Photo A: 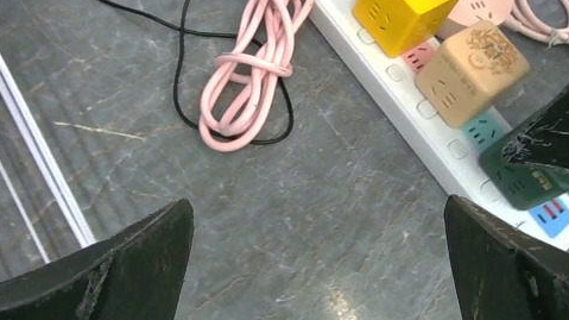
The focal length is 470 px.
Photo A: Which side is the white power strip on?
right

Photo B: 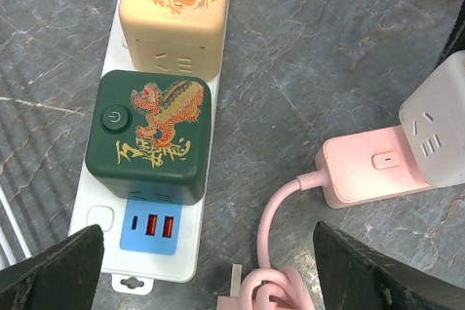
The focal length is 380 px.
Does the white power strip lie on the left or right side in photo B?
left

